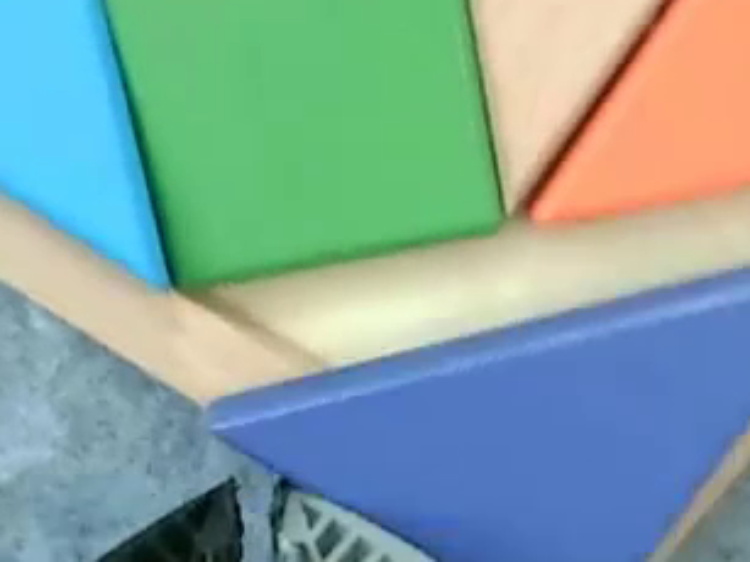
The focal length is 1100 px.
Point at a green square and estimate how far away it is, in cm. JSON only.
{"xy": [294, 37], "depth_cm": 10.8}
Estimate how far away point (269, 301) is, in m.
0.12
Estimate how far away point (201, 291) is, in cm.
12.3
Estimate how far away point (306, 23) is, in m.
0.11
